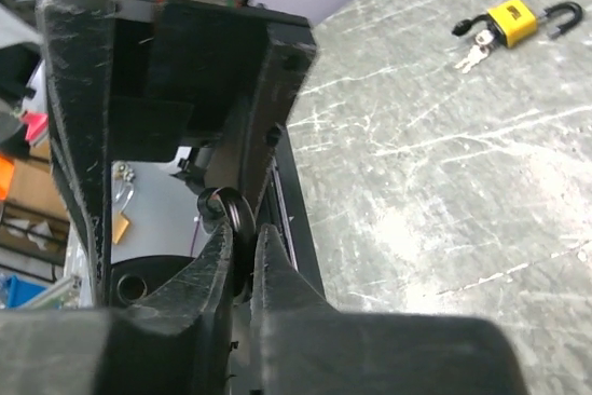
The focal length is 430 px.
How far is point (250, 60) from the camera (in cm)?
17.6
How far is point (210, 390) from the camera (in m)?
0.063
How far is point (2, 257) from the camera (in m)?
2.080
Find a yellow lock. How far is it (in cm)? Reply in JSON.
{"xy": [518, 23], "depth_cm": 47.1}
